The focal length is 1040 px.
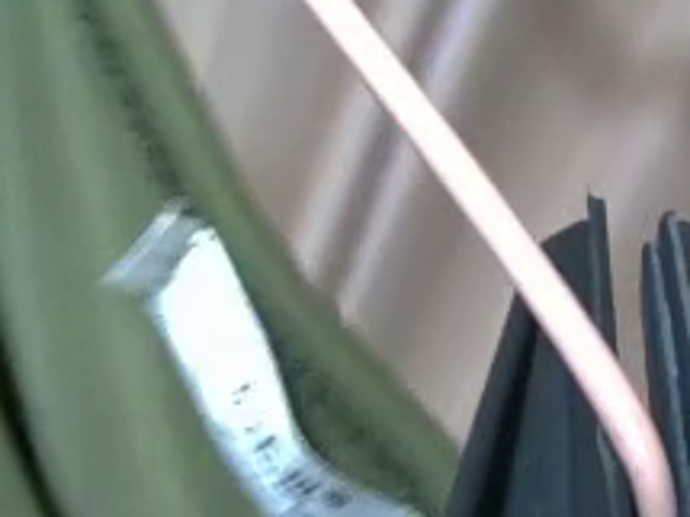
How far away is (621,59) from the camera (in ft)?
2.192

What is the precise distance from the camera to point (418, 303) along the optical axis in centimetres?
87.6

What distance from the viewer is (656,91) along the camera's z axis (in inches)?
26.10

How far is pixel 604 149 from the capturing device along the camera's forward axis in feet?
2.306

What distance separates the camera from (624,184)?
2.293ft
